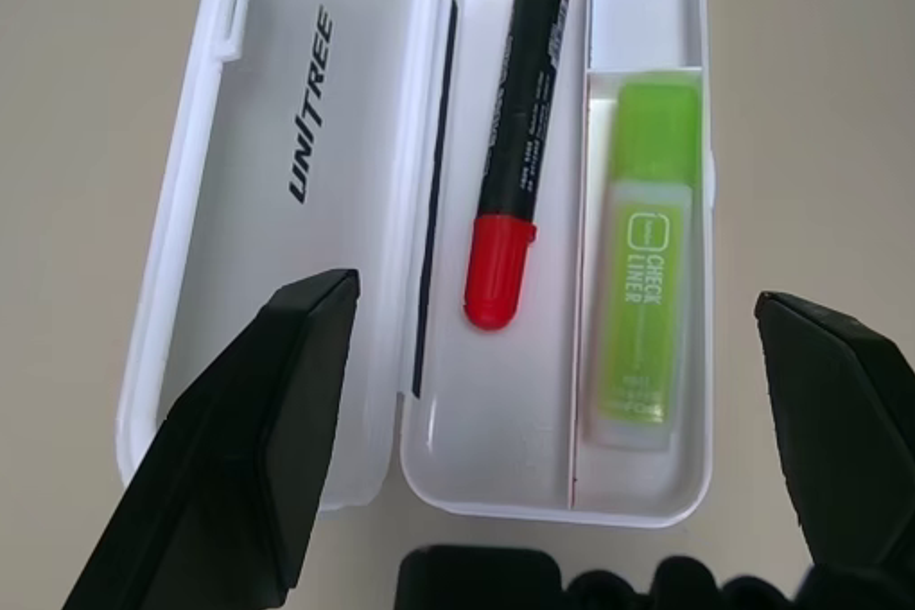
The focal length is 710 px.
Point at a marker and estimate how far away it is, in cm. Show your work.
Location: (501, 232)
Endpoints: (489, 141), (543, 149)
Apparent size = √((543 − 489)² + (149 − 141)²) = 55 px
Physical size ≈ 1.7 cm
Distance from the camera = focal length × physical size / apparent size = 710 × 1.7 / 55 = 21.9 cm
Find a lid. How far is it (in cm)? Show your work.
Location: (657, 131)
Endpoints: (614, 124), (700, 130)
Apparent size = √((700 − 614)² + (130 − 124)²) = 86 px
Physical size ≈ 2.6 cm
Distance from the camera = focal length × physical size / apparent size = 710 × 2.6 / 86 = 21.5 cm
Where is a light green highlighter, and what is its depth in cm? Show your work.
Location: (652, 182)
Endpoints: (630, 448), (666, 75)
Apparent size = √((666 − 630)² + (448 − 75)²) = 375 px
Physical size ≈ 11.6 cm
Distance from the camera = focal length × physical size / apparent size = 710 × 11.6 / 375 = 22.0 cm
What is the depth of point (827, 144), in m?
0.216
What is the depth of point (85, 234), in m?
0.244
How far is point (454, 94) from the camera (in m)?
0.235
